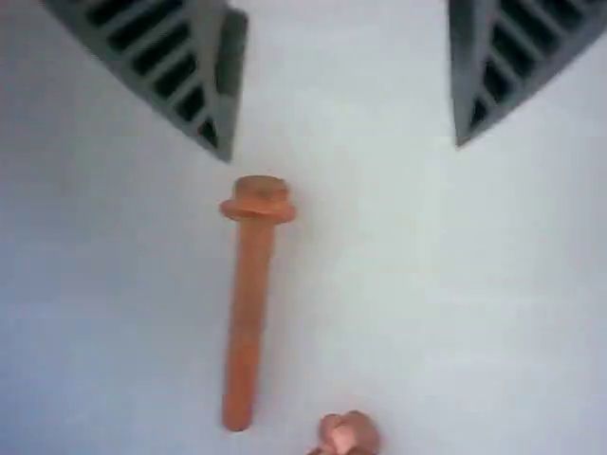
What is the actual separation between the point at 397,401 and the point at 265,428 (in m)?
0.074

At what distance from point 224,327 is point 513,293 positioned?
16.8cm

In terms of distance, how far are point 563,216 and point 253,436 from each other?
0.727 feet

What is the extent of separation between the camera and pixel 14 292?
0.241 m

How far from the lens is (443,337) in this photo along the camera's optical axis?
244mm

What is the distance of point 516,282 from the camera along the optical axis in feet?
0.826

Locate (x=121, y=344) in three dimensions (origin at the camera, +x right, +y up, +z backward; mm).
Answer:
(-101, -65, -239)

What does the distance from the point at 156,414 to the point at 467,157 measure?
0.234 meters

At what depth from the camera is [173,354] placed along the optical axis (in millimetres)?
239

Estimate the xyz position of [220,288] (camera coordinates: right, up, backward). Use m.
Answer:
(-0.048, -0.035, -0.246)

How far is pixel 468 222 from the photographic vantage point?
0.258 m

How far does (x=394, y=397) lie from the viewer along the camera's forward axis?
9.34 inches

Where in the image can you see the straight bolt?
(249, 303)

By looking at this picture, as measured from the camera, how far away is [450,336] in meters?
0.245

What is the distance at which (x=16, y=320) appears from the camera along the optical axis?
9.41 inches
